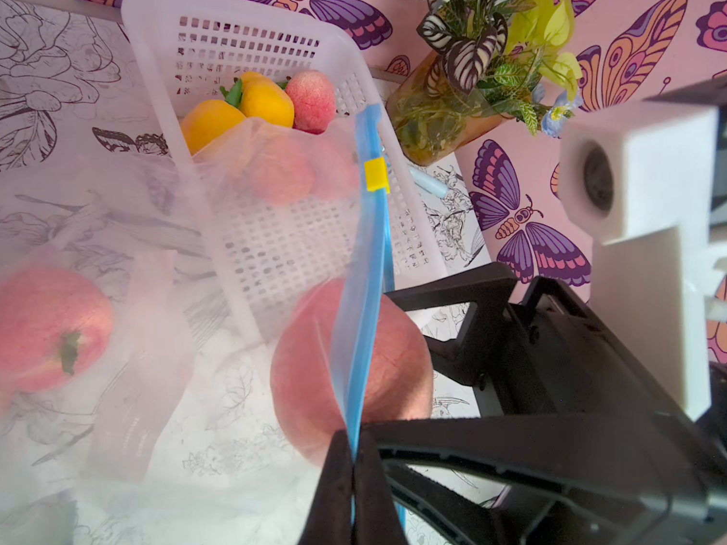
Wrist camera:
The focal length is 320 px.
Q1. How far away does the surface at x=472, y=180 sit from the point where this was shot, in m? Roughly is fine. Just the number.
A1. 0.72

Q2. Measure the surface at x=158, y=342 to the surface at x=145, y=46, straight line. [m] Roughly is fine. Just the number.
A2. 0.23

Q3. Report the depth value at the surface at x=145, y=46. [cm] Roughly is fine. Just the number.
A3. 24

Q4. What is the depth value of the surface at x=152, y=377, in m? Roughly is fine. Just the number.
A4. 0.29

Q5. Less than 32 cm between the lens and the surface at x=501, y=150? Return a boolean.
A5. false

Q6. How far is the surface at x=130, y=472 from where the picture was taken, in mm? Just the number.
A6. 264

